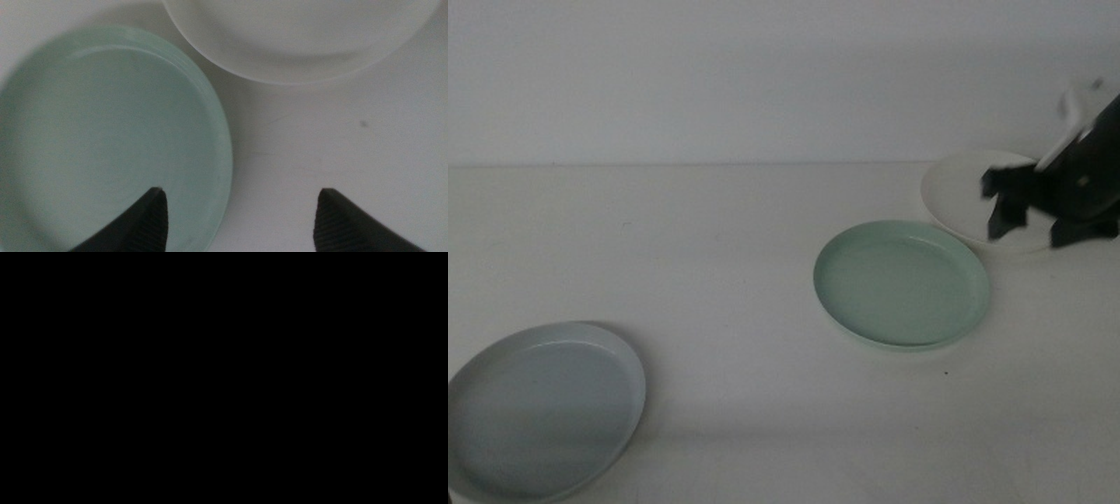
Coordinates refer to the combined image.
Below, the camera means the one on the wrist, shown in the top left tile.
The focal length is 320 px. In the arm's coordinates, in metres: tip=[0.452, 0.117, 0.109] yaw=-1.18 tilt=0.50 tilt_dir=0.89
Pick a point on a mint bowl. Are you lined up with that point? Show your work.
Mint bowl: at (105, 140)
Going straight down, the gripper lands at: (270, 183)
Error right in the image ≈ -0.120 m
Error up in the image ≈ 0.029 m
Image right, in the arm's axes = (cos(yaw), sin(yaw)) = (cos(-1.18), sin(-1.18)) = (0.381, -0.925)
Image up, in the arm's axes = (-sin(yaw), cos(yaw)) = (0.925, 0.381)
Move = error right × image right + error up × image up = -0.120 × (0.381, -0.925) + 0.029 × (0.925, 0.381) = (-0.019, 0.122) m
Target = tip + move = (0.452, 0.117) + (-0.019, 0.122) = (0.433, 0.239) m
Length of the move = √((-0.019)² + 0.122²) = 0.123 m
Lined up (within 0.02 m)? 0.123 ≥ 0.02, so no
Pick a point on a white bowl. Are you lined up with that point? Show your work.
White bowl: at (294, 35)
Going straight down, the gripper lands at: (270, 183)
Error right in the image ≈ 0.017 m
Error up in the image ≈ 0.098 m
Image right, in the arm's axes = (cos(yaw), sin(yaw)) = (cos(-1.18), sin(-1.18)) = (0.381, -0.925)
Image up, in the arm's axes = (-sin(yaw), cos(yaw)) = (0.925, 0.381)
Move = error right × image right + error up × image up = 0.017 × (0.381, -0.925) + 0.098 × (0.925, 0.381) = (0.097, 0.022) m
Target = tip + move = (0.452, 0.117) + (0.097, 0.022) = (0.549, 0.139) m
Length of the move = √(0.097² + 0.022²) = 0.099 m
Lined up (within 0.02 m)? 0.099 ≥ 0.02, so no
